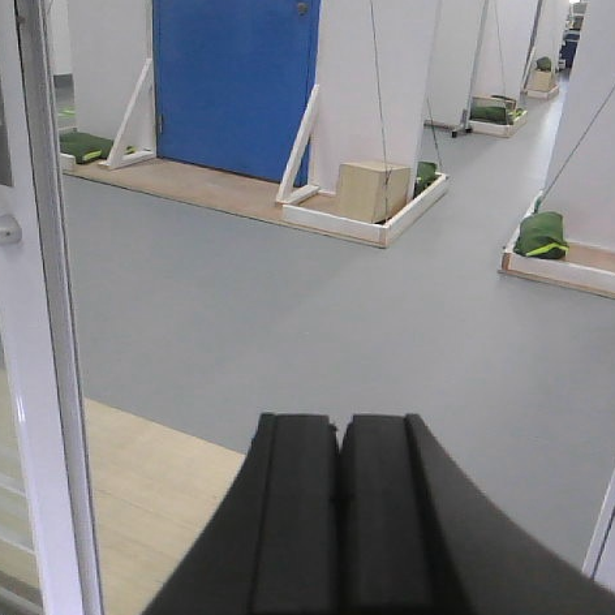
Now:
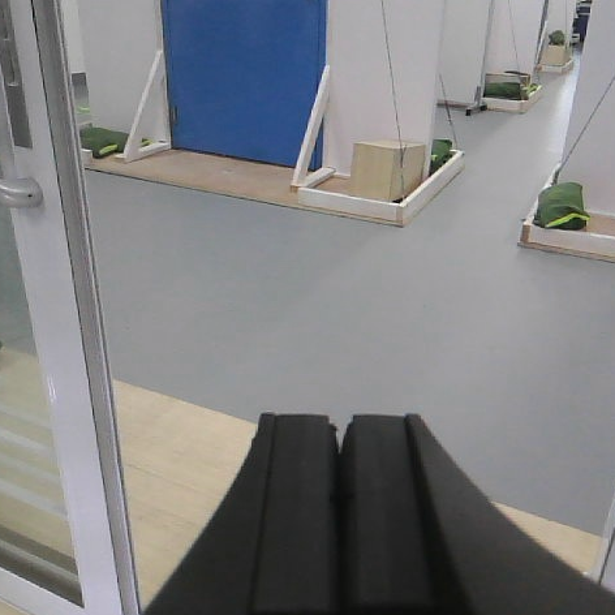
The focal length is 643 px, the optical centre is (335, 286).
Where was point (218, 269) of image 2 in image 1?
[198, 284]
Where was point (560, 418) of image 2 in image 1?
[535, 452]
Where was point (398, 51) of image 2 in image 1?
[387, 73]
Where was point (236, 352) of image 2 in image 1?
[213, 372]
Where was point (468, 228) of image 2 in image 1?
[450, 252]
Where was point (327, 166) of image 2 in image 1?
[312, 183]
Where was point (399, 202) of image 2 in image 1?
[382, 224]
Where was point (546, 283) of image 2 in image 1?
[525, 311]
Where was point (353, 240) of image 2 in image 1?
[336, 260]
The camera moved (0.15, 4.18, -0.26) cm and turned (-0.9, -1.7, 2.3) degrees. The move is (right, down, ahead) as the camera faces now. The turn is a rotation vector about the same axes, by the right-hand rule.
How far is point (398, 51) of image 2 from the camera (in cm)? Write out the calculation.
Same point in image 1: (387, 73)
Lens distortion: small
Corrected for the turn = (387, 73) rotated by (0.9, 1.7, -2.3) degrees = (398, 59)
Parallax in y = 59 - 51 = 8 px, too small to triangulate
Depth by eye ≈ 309.8 cm
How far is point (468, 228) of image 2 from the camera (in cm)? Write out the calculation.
Same point in image 1: (450, 252)
Lens distortion: small
Corrected for the turn = (450, 252) rotated by (0.9, 1.7, -2.3) degrees = (468, 237)
Parallax in y = 237 - 228 = 9 px, too small to triangulate
Depth by eye ≈ 289.6 cm
